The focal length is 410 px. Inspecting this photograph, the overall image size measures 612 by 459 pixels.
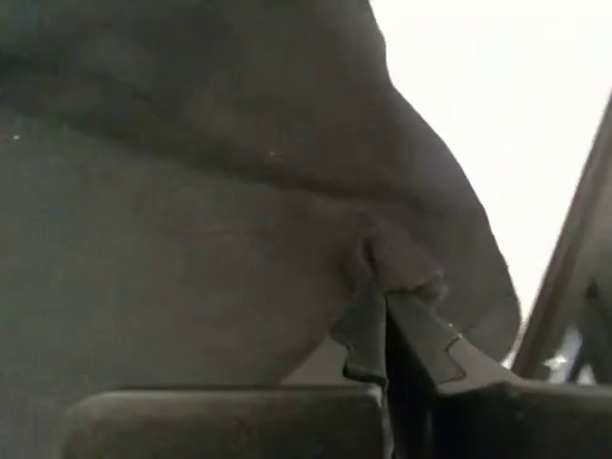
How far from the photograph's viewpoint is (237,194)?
134 mm

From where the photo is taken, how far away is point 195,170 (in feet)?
0.43

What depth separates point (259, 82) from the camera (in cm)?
12.3

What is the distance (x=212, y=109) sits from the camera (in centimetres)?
12.4

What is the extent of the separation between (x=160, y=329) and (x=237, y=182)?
54 millimetres

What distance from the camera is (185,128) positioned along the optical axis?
0.12 meters

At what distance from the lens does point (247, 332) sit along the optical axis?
136 millimetres

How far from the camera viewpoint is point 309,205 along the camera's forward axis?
134 millimetres

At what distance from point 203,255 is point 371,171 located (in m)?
0.06

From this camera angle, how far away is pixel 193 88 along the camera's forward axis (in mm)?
122

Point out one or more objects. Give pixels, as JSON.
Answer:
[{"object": "black cloth", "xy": [402, 262]}]

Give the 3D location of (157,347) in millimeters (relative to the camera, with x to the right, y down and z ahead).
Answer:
(-48, 38, 137)

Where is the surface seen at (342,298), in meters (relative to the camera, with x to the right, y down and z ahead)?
(0.012, 0.022, 0.132)

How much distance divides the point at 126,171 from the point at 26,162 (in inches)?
1.08

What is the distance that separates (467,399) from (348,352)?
0.02 m
